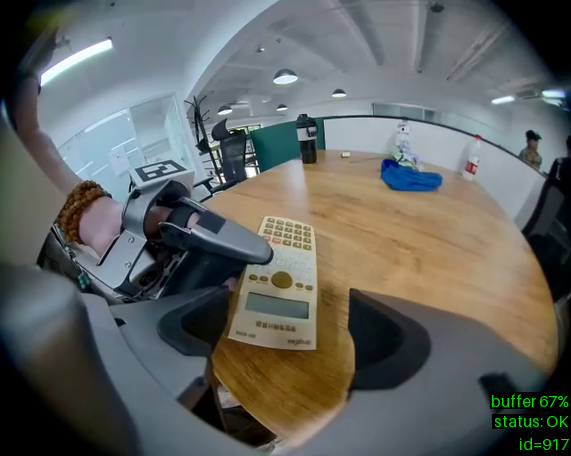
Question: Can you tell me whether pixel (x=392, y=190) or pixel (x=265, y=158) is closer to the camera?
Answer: pixel (x=392, y=190)

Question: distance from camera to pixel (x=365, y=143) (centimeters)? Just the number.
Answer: 64

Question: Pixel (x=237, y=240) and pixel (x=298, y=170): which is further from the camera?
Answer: pixel (x=298, y=170)

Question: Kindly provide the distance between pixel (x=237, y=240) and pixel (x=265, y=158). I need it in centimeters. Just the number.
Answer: 121

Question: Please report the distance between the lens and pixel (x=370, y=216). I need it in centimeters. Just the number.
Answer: 22

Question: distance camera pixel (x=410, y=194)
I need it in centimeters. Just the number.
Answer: 26

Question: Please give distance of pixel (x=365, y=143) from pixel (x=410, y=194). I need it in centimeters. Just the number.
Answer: 57

